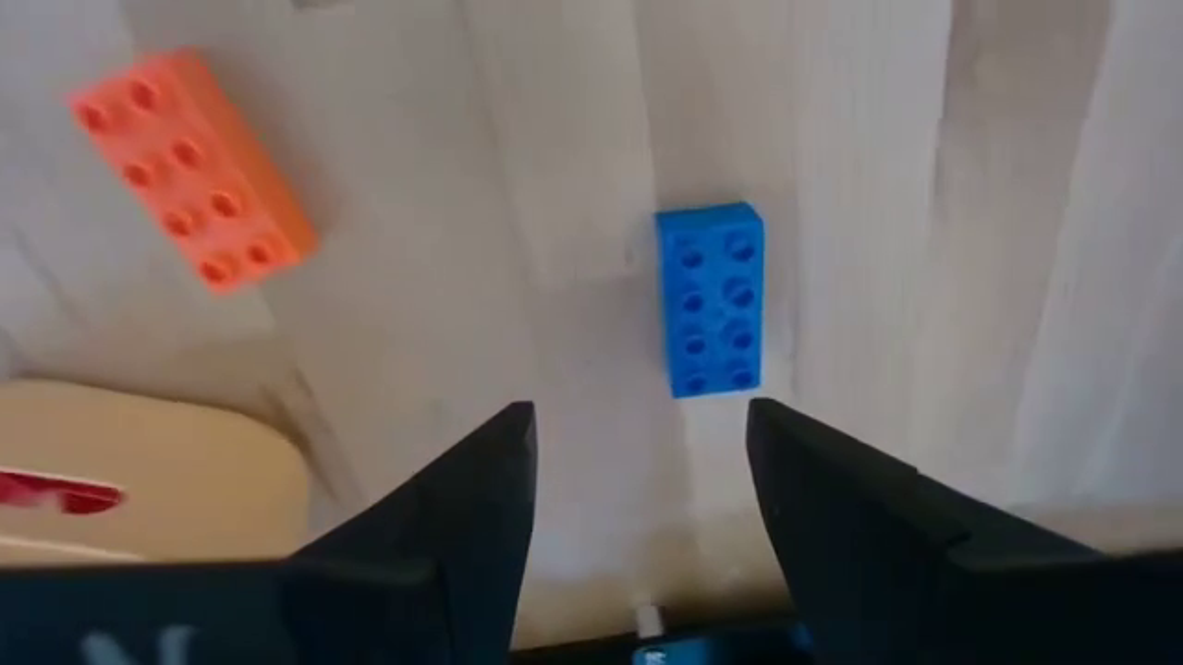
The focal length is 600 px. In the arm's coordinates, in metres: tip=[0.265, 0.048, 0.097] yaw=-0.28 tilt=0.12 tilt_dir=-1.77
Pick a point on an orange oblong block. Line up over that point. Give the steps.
Orange oblong block: at (158, 117)
Where the gripper would land: (614, 244)
Error right in the image ~ -0.124 m
Error up in the image ~ 0.045 m
Image right, in the arm's axes = (cos(yaw), sin(yaw)) = (cos(-0.28), sin(-0.28)) = (0.961, -0.276)
Image up, in the arm's axes = (-sin(yaw), cos(yaw)) = (0.276, 0.961)
Move = error right * image right + error up * image up = -0.124 * (0.961, -0.276) + 0.045 * (0.276, 0.961) = (-0.107, 0.077) m
New position = tip + move = (0.265, 0.048) + (-0.107, 0.077) = (0.158, 0.125) m
Distance to move = sqrt((-0.107)**2 + 0.077**2) = 0.132 m
Lined up already (within 0.02 m)? 0.132 >= 0.02, so no
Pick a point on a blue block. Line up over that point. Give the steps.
Blue block: at (708, 237)
Where the gripper would land: (614, 244)
Error right in the image ~ 0.028 m
Error up in the image ~ 0.008 m
Image right, in the arm's axes = (cos(yaw), sin(yaw)) = (cos(-0.28), sin(-0.28)) = (0.961, -0.276)
Image up, in the arm's axes = (-sin(yaw), cos(yaw)) = (0.276, 0.961)
Move = error right * image right + error up * image up = 0.028 * (0.961, -0.276) + 0.008 * (0.276, 0.961) = (0.029, 0.000) m
New position = tip + move = (0.265, 0.048) + (0.029, 0.000) = (0.294, 0.048) m
Distance to move = sqrt(0.029**2 + 0.000**2) = 0.029 m
Lined up already (within 0.02 m)? 0.029 >= 0.02, so no
